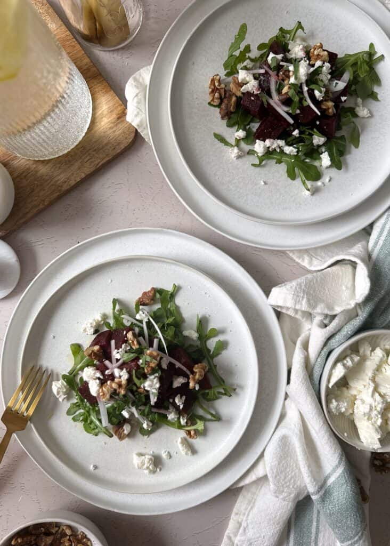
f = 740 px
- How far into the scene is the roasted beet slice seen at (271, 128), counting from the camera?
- Around 0.641 meters.
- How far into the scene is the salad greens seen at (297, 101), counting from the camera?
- Around 0.630 meters.
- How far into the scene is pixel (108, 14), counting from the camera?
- Around 0.643 meters.
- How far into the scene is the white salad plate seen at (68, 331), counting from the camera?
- Around 0.674 meters.
